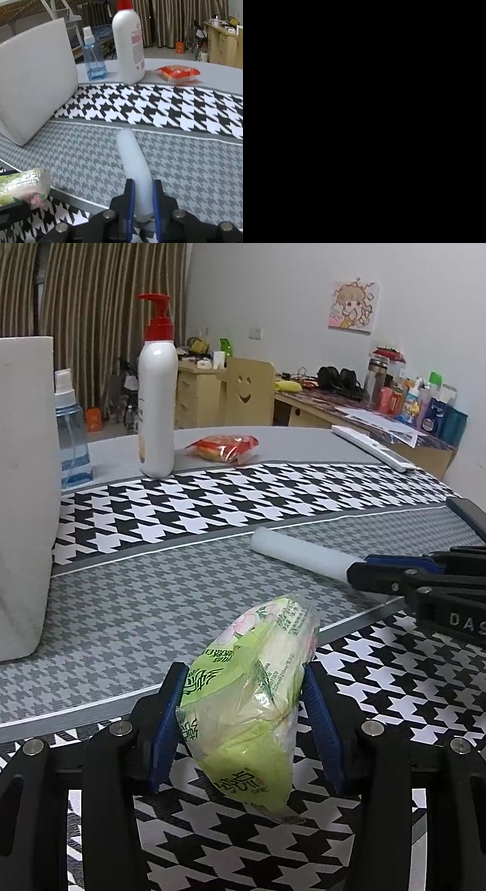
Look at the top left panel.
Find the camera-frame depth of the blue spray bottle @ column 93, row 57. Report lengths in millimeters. The blue spray bottle @ column 93, row 57 sits about 321 mm away.
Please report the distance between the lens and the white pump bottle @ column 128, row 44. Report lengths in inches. About 10 in.
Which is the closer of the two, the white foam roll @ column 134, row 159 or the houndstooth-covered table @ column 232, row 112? The white foam roll, it seems.
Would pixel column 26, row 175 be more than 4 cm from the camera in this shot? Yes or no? yes
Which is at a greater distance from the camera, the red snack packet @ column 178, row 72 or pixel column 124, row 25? It would be the red snack packet @ column 178, row 72.
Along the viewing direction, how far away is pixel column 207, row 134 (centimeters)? I'd estimate 17 cm.
